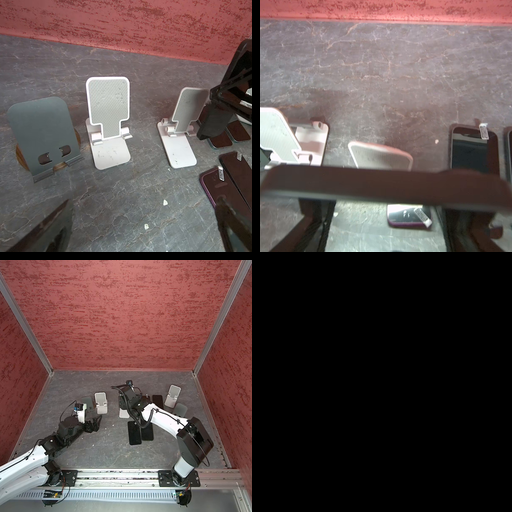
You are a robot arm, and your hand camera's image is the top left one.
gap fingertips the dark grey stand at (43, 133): 17.9 cm
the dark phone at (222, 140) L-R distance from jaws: 20.9 cm to the right
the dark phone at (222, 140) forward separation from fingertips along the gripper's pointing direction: 25.4 cm
